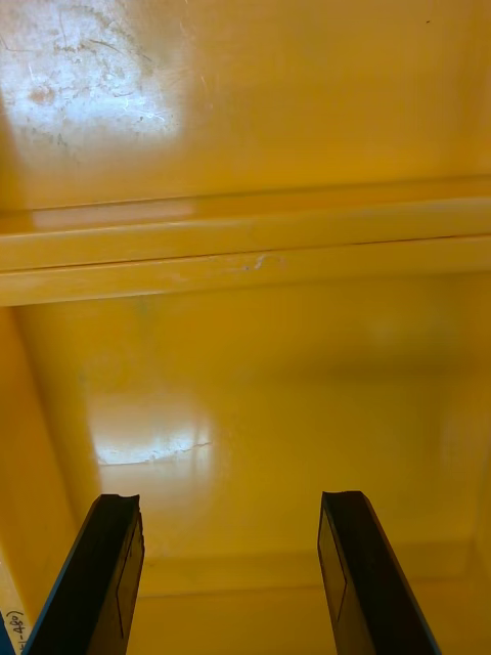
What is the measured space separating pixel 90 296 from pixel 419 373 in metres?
0.20

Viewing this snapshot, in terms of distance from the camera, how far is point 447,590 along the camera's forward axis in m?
0.31

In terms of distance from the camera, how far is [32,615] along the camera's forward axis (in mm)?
247

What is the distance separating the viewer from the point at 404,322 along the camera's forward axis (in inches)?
9.52

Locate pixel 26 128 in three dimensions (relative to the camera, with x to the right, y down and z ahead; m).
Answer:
(-0.109, -0.098, 0.206)

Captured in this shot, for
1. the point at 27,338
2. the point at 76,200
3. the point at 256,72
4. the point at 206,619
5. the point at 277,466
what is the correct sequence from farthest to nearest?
the point at 206,619, the point at 277,466, the point at 27,338, the point at 76,200, the point at 256,72

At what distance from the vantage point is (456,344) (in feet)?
0.81

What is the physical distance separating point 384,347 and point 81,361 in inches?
7.42

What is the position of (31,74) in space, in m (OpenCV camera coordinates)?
(-0.102, -0.121, 0.198)

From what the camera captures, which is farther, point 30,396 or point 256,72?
point 30,396

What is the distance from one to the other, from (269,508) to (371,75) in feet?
0.91

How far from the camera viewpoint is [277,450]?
0.898 feet

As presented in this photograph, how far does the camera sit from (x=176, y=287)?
0.550ft

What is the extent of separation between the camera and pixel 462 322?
242 mm

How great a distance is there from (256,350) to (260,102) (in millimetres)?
137

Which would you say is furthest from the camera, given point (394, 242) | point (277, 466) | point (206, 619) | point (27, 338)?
point (206, 619)

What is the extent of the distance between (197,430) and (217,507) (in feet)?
0.22

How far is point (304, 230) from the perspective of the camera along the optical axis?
16.0 cm

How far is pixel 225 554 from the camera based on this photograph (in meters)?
0.31

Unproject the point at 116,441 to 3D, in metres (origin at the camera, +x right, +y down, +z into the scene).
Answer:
(-0.081, 0.084, 0.271)

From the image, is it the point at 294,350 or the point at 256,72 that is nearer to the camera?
the point at 256,72

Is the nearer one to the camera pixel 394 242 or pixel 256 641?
pixel 394 242

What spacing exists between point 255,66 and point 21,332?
199mm
